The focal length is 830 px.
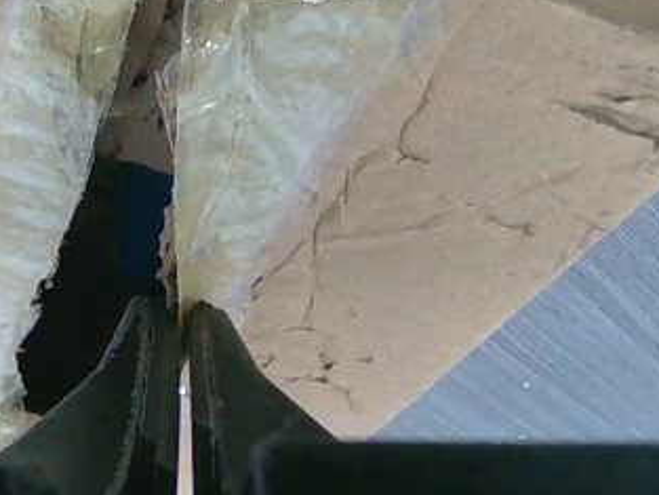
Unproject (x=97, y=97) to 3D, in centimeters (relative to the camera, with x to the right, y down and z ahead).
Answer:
(-3.1, -2.0, 10.7)

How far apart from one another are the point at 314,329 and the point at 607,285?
0.685 ft

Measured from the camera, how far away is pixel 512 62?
0.118 m

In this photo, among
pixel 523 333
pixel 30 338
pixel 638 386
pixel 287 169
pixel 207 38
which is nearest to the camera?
pixel 207 38

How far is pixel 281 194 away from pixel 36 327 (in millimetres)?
53

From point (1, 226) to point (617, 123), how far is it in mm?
94

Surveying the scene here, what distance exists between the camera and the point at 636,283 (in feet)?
1.116

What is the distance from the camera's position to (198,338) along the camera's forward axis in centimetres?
11.8

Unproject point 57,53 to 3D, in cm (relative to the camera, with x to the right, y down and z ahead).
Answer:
(-3.5, -2.5, 10.3)

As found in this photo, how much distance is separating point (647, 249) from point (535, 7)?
23.2 centimetres

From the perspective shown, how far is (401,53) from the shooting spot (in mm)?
114

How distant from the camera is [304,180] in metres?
0.129

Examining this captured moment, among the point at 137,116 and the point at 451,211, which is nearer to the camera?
the point at 137,116

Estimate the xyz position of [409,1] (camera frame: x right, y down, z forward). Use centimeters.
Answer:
(1.0, -3.2, 10.7)

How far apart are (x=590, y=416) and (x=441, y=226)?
1.037ft

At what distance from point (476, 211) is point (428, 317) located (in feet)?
0.097

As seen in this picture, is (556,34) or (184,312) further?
(184,312)

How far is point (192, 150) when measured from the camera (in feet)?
0.374

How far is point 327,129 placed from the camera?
0.123m

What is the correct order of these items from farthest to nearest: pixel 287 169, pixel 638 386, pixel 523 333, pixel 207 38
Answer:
pixel 638 386 → pixel 523 333 → pixel 287 169 → pixel 207 38

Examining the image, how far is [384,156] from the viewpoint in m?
0.130

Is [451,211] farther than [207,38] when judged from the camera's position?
Yes

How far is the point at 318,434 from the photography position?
0.292 ft
